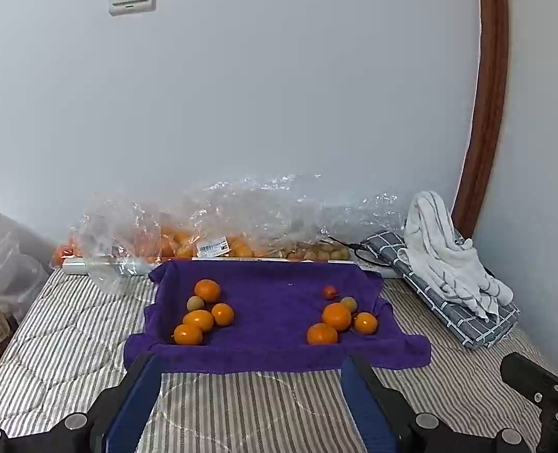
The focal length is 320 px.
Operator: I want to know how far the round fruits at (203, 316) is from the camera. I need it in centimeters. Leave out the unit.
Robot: 39
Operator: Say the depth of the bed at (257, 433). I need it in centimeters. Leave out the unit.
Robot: 27
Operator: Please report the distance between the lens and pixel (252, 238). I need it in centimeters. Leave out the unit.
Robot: 59
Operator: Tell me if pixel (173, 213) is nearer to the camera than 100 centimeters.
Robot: yes
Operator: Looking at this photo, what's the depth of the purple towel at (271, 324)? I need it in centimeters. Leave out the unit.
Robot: 43
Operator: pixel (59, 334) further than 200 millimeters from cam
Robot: yes
